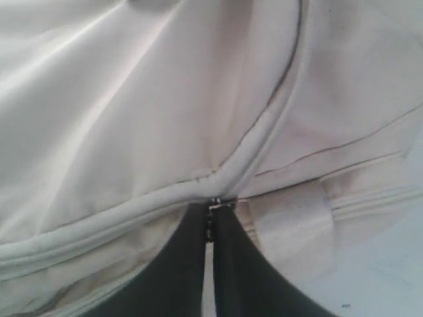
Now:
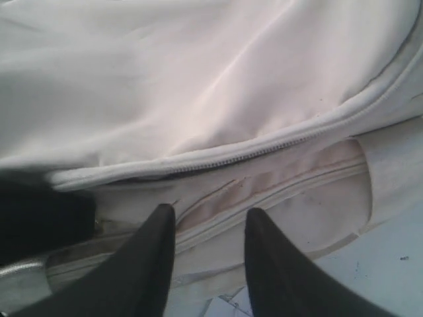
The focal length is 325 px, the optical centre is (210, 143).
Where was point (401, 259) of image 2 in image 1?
[343, 306]
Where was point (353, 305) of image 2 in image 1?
on the gripper
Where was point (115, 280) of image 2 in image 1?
on the gripper
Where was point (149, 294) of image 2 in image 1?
on the gripper
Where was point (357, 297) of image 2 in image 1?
on the gripper
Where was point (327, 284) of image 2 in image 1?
on the gripper
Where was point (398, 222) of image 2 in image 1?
[341, 265]
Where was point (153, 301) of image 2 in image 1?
on the gripper
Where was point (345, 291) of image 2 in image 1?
on the gripper
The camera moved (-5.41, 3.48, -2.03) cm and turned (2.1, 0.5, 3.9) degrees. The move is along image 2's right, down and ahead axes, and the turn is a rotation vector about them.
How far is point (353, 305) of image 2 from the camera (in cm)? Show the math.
Same point in image 1: it moves with the camera, so can't triangulate
Estimated depth: about 6.4 cm
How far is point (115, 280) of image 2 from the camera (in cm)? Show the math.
Same point in image 1: it moves with the camera, so can't triangulate
Estimated depth: about 7.0 cm
